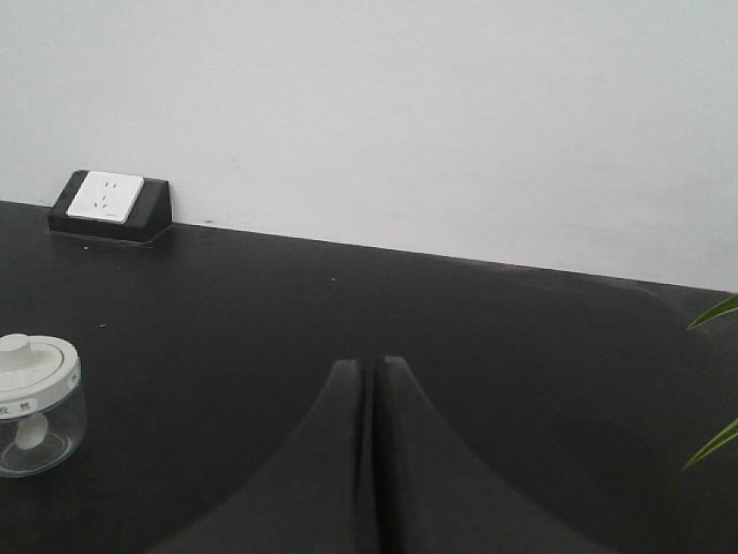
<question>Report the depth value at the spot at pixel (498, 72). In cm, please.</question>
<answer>75.5 centimeters from the camera.</answer>
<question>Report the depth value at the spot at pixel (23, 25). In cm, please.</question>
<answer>79.5 centimeters from the camera.</answer>
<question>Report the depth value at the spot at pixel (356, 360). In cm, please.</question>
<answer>60.1 centimeters from the camera.</answer>
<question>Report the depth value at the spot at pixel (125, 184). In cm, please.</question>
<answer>85.1 centimeters from the camera.</answer>
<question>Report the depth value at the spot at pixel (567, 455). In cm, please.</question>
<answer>50.1 centimeters from the camera.</answer>
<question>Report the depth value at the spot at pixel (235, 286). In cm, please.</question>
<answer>72.1 centimeters from the camera.</answer>
